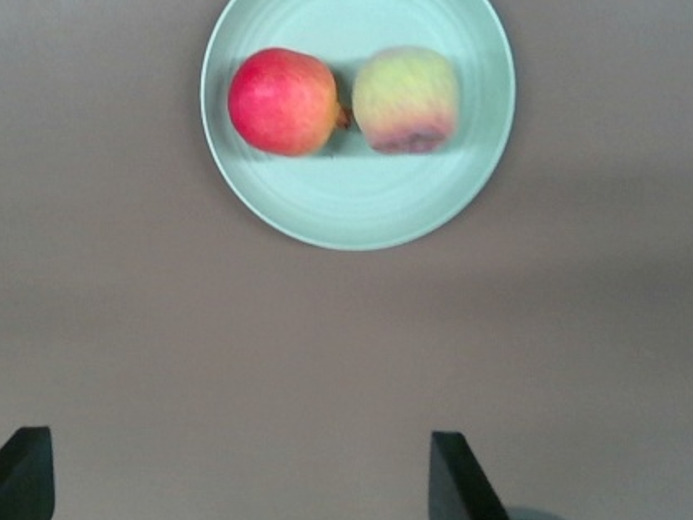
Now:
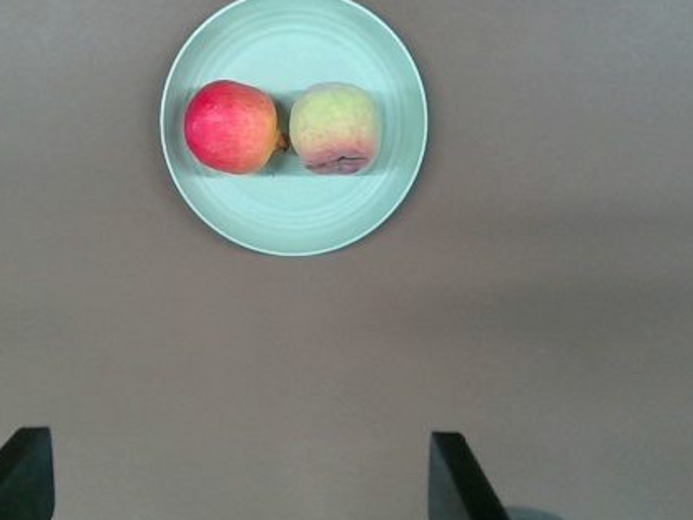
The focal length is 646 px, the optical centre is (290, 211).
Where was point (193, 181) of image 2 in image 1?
[240, 167]
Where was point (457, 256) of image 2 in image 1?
[549, 246]
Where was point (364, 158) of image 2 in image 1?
[441, 135]
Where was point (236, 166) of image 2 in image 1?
[290, 148]
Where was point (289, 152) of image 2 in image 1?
[352, 129]
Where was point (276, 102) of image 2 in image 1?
[335, 71]
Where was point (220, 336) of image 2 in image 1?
[274, 340]
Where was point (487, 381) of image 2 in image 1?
[584, 388]
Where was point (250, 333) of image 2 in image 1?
[308, 336]
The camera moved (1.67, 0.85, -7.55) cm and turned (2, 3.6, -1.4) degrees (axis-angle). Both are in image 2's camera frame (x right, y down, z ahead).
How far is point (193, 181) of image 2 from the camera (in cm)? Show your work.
Match in image 1: (240, 167)
Lens distortion: small
With the camera's turn undone = (240, 167) rotated by (-2, -3.6, 1.4) degrees = (200, 188)
Shift in x = 200 − 193 = 7 px, too small to triangulate
Estimated depth ≈ 56.8 cm
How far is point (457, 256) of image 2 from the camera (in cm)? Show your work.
Match in image 1: (549, 246)
Lens distortion: small
With the camera's turn undone = (549, 246) rotated by (-2, -3.6, 1.4) degrees = (502, 273)
Shift in x = 502 − 457 = 45 px
Pixels from centre = 502 − 290 = 212 px
Depth = (focal length × move right − pixels from centre × move ahead) / shift = (646 × 1.67 − 212 × (-7.55)) / 45 = (1078.82 − (-1600.6)) / 45 = 2679.42 / 45 = 59.5 cm
